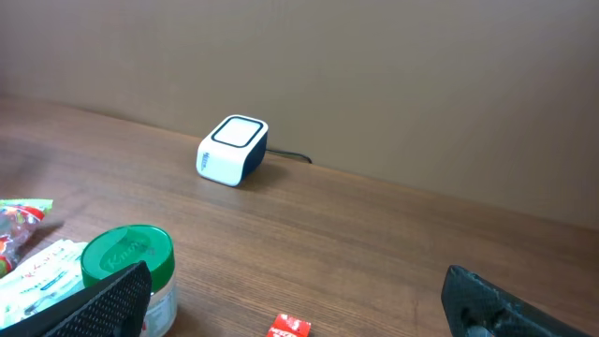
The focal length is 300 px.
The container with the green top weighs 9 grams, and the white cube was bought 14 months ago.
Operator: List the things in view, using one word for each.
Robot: container, cube, cable, wrapper, packet, table, wall, gripper
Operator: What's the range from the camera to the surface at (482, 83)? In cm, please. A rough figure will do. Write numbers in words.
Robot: fifty-one centimetres
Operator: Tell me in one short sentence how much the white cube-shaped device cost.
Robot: I can't tell its price from the photo.
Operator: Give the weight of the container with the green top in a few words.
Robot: 9 grams
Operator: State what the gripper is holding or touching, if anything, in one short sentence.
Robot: The gripper isn't holding or touching anything.
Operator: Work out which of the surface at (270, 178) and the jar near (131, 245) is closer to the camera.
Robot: the jar near (131, 245)
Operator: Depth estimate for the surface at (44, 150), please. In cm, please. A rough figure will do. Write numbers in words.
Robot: fifty-four centimetres
